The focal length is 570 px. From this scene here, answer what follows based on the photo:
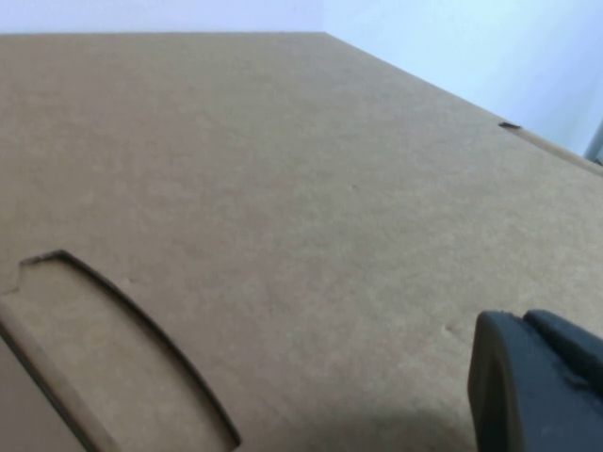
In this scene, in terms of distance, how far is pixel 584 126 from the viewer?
39.02 inches

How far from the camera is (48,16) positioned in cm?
36.0

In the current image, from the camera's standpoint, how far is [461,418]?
14.9 centimetres

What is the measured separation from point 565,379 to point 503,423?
0.67 inches

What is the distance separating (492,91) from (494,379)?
710 mm

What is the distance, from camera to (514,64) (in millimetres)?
734

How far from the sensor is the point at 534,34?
28.63 inches

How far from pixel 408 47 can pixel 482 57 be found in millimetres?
144

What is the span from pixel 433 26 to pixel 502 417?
581mm

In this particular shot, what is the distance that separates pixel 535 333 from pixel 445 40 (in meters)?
0.574

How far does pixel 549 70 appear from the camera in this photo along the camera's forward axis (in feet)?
2.627

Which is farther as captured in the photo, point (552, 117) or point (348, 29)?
point (552, 117)

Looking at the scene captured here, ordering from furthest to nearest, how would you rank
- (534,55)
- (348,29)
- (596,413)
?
(534,55) > (348,29) > (596,413)

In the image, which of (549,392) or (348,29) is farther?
(348,29)

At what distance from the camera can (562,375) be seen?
86 millimetres

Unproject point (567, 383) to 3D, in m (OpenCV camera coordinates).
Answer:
(0.040, 0.022, 0.084)

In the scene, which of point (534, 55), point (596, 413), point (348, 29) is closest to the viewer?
point (596, 413)

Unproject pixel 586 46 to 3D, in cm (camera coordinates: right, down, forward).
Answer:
(42.3, -27.2, 83.6)

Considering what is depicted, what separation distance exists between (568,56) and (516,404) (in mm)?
869

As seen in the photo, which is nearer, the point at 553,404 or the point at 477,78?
the point at 553,404

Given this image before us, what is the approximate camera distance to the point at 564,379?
85 mm

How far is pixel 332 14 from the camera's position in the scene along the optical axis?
1.643 feet

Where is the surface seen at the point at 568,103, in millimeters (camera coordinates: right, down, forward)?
(426, -204, 898)
